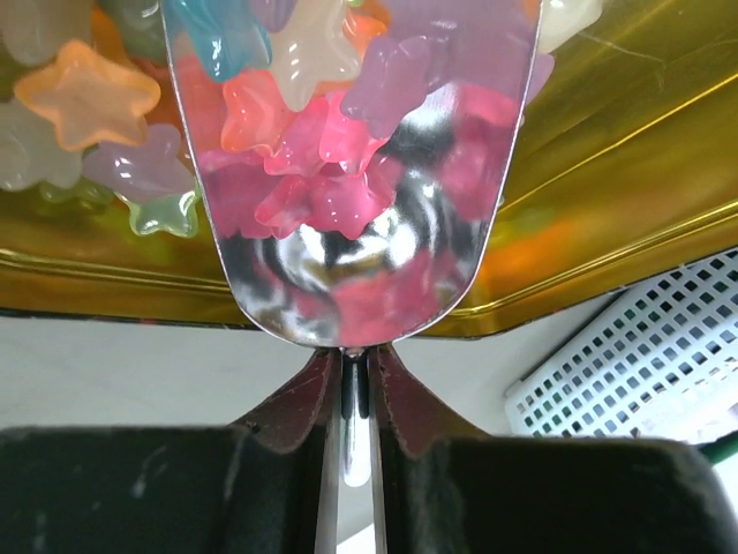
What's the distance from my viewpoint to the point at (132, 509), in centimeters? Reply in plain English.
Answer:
The point at (132, 509) lies at roughly 3.1 cm from the camera.
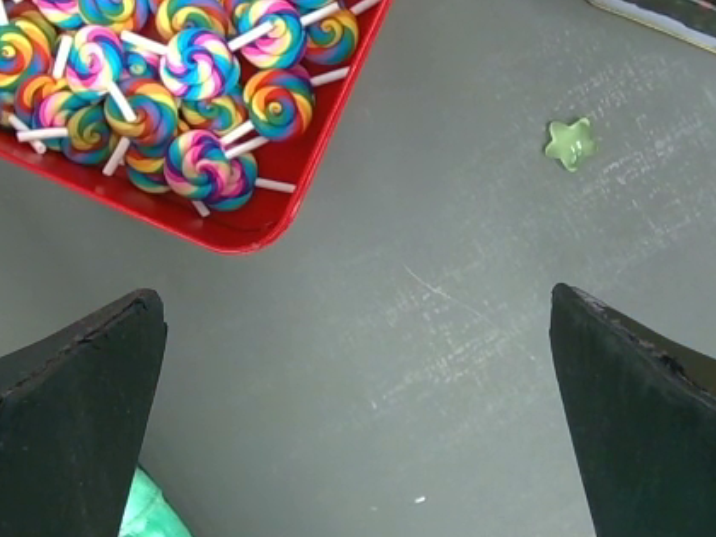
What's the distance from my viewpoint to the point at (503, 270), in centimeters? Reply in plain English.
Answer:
The point at (503, 270) lies at roughly 28.5 cm from the camera.
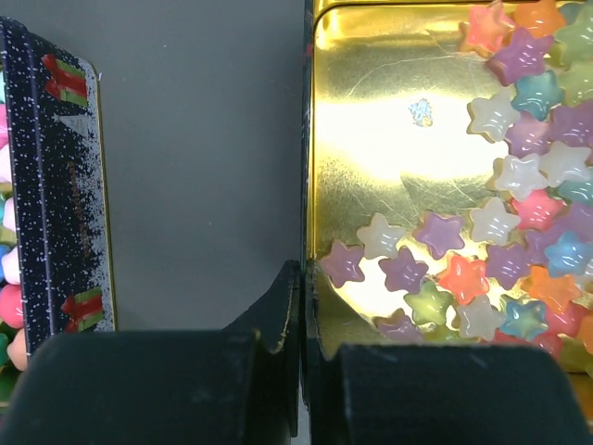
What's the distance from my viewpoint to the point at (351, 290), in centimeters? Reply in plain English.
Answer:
The point at (351, 290) lies at roughly 17.0 cm from the camera.
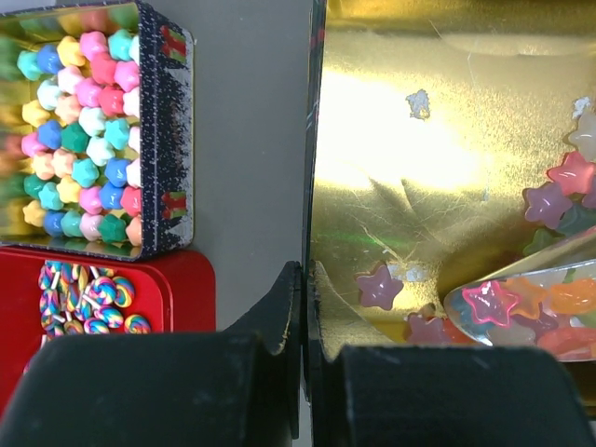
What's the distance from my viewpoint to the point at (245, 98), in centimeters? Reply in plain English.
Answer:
The point at (245, 98) lies at roughly 26.4 cm from the camera.
